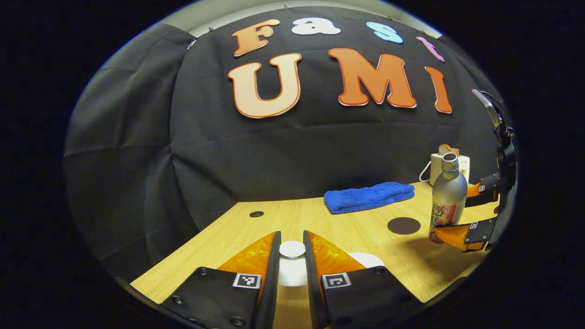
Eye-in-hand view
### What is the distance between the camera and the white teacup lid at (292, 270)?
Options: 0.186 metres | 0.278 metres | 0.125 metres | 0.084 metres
0.084 metres

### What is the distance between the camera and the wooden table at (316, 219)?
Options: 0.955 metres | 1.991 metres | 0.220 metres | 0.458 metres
0.458 metres

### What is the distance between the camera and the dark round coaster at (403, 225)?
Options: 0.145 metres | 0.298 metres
0.298 metres

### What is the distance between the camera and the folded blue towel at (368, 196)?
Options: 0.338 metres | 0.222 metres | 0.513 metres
0.513 metres

